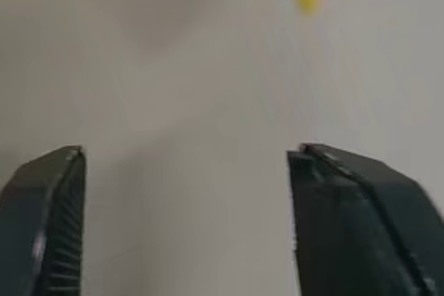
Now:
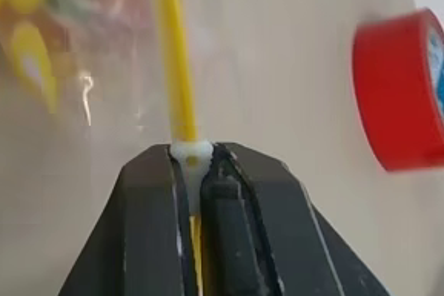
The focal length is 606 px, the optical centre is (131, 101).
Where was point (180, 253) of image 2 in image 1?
on the gripper
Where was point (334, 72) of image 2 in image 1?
out of view
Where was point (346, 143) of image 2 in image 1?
out of view
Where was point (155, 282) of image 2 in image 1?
on the gripper
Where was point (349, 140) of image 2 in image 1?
out of view
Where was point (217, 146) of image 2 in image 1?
on the gripper
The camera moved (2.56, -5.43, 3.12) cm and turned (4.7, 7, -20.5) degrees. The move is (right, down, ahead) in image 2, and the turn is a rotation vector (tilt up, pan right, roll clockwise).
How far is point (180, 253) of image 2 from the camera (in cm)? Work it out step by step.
In image 1: it moves with the camera, so can't triangulate
Estimated depth ≈ 6.6 cm
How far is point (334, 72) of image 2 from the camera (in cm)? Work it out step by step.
In image 1: out of view, so can't triangulate
Estimated depth ≈ 39.7 cm
